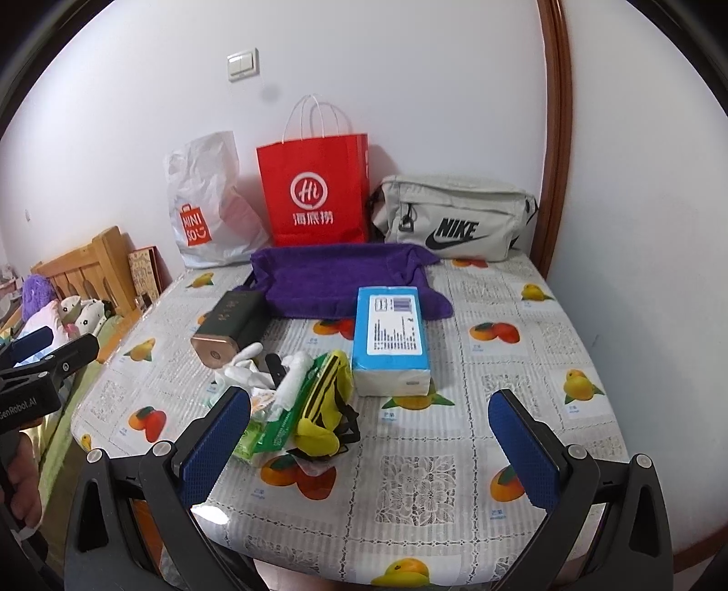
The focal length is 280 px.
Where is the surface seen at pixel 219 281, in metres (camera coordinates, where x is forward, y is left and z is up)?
(0.579, 0.346, 0.064)

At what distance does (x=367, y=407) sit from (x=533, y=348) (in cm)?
27.0

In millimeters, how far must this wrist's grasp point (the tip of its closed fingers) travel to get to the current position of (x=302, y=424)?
134

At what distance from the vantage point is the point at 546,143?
1.785 ft

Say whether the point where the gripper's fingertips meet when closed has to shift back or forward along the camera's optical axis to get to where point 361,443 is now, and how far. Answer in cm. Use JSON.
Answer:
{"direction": "forward", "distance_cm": 15.7}

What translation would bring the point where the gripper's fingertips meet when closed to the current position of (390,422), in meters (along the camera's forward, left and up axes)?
(0.176, -0.022, -0.095)

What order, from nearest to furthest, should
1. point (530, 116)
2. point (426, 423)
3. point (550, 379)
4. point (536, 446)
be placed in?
1. point (536, 446)
2. point (426, 423)
3. point (550, 379)
4. point (530, 116)

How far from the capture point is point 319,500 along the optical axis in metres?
0.230

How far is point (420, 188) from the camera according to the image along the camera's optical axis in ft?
1.815

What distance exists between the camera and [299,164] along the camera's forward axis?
530 mm

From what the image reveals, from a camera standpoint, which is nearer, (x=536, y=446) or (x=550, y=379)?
(x=536, y=446)

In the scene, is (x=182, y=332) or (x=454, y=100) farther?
(x=454, y=100)

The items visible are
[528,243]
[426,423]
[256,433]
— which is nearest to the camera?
[256,433]

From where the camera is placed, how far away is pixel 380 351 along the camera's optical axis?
0.321m

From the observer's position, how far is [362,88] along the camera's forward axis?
0.521m

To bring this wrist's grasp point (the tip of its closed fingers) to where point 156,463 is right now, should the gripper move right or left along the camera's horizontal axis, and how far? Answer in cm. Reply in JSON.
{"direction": "left", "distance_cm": 6.2}

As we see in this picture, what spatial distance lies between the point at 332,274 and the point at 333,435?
377 mm

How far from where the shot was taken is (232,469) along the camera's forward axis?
0.251m

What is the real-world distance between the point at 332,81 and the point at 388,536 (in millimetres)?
835

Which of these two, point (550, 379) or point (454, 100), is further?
point (454, 100)

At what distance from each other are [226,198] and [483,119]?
0.647m

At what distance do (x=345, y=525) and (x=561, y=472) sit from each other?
236 millimetres

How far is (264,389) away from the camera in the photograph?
303mm

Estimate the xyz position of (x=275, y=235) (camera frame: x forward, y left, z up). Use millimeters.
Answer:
(649, 235, 183)

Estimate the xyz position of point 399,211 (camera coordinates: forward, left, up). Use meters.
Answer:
(0.594, -0.066, 0.217)

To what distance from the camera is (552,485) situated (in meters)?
0.055

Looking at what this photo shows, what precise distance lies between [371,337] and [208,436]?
273 mm
